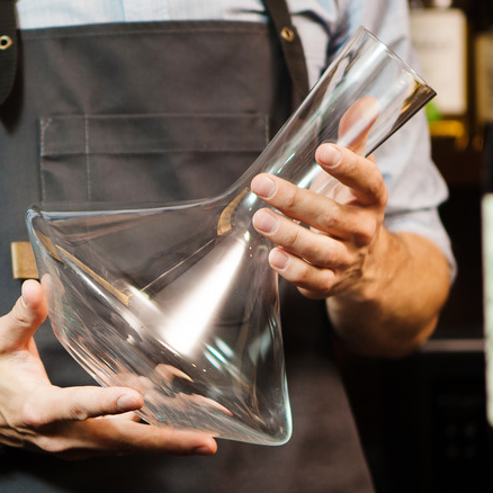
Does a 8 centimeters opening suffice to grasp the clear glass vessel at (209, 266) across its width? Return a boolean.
False

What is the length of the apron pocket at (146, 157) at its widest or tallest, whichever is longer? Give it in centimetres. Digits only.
16.9

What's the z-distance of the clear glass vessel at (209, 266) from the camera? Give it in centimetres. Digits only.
82.2

